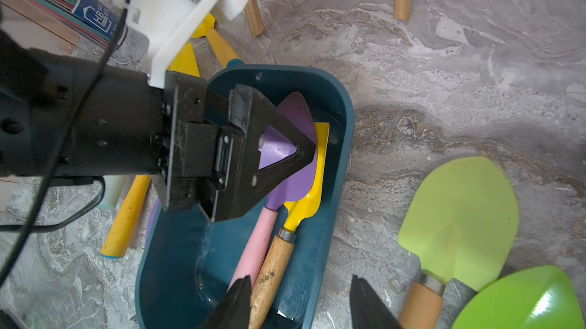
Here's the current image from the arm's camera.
What's the sideways correction so the jaws line up with the pink handle near [252, 258] (metres)?

left by 0.049 metres

What left-right shift would put the TCP in line with the purple shovel near [293, 188] (metres)?

left by 0.010 metres

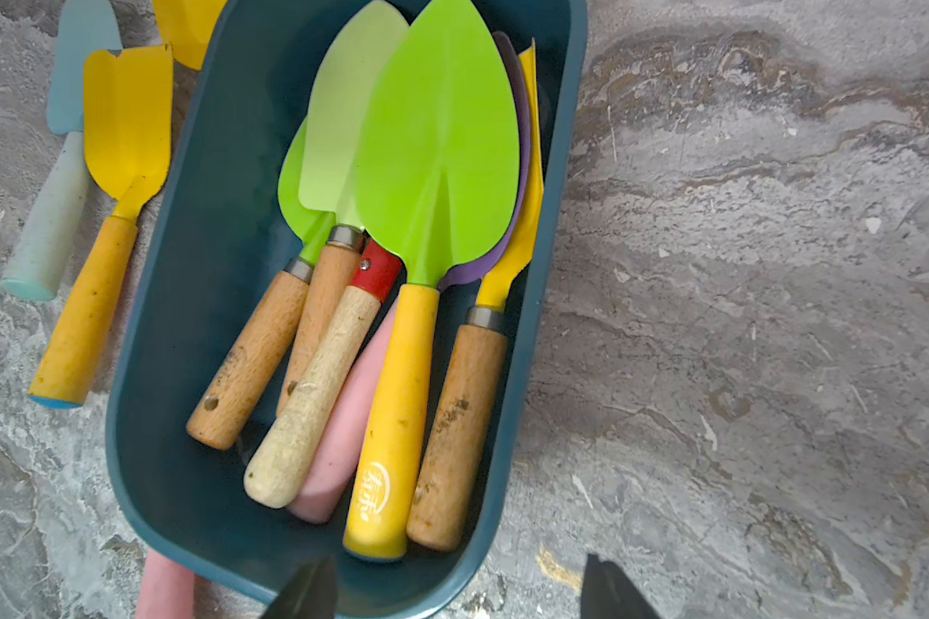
What's the sideways correction so the jaws line up with the pale blue shovel near [30, 278] (metres)?

left by 0.241 metres

What left-right shift would put the TCP in line with the yellow shovel near [130, 79] (metres)?

left by 0.204 metres

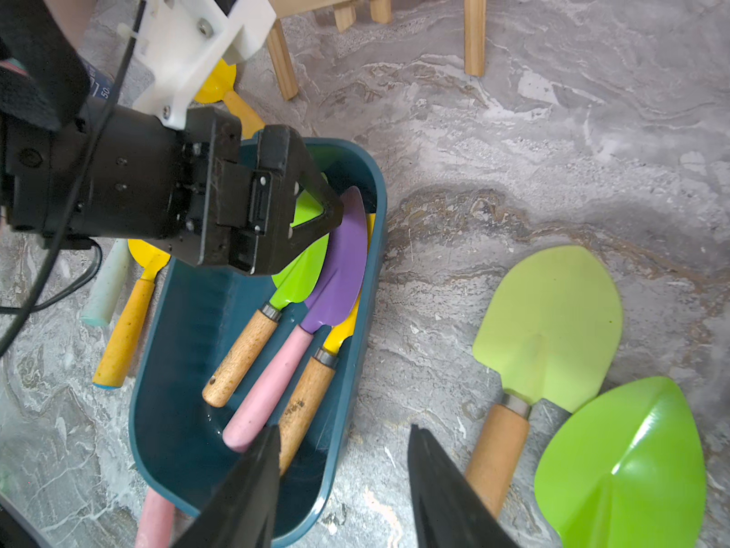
What's the sideways correction so the jaws line up with the dark teal plastic storage box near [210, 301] (metres)?

left by 0.124 metres

